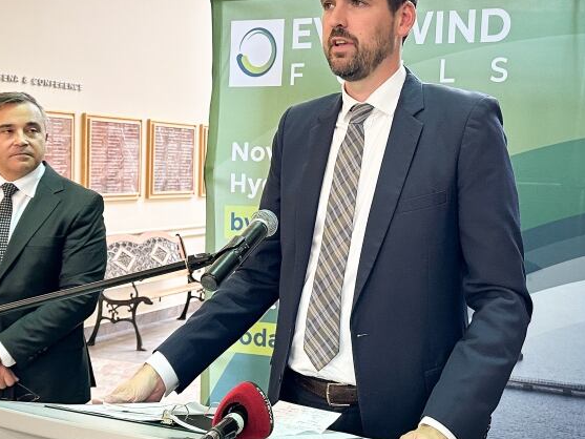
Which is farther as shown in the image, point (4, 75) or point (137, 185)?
point (137, 185)

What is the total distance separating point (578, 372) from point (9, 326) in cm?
198

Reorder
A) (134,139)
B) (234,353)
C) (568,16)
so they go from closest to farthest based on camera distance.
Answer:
(568,16), (234,353), (134,139)

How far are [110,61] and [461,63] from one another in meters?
5.42

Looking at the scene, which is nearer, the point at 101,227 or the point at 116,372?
the point at 101,227

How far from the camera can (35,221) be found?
9.23ft

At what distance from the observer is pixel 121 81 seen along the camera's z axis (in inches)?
318

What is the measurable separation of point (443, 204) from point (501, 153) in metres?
0.15

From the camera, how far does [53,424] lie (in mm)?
1143

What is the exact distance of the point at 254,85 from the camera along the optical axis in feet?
11.2

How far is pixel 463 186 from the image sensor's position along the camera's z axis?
63.2 inches

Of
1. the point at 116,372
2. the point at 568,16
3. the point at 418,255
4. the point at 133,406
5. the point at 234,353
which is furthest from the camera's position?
the point at 116,372

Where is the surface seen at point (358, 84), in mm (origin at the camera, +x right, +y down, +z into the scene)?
(139, -285, 1775)

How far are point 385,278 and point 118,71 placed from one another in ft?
22.5

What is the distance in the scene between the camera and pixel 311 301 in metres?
1.71

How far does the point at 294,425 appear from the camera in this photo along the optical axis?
52.0 inches

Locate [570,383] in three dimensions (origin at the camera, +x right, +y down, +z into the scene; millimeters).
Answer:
(983, 581, 3018)

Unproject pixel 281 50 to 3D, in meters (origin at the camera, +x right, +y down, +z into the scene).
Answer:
(-0.04, -0.68, 3.36)

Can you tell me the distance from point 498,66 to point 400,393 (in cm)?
176

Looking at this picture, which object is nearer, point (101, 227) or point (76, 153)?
point (101, 227)

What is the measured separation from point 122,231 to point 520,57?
579 cm

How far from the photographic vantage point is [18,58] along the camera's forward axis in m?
6.76

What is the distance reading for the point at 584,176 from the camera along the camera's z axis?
2.97m
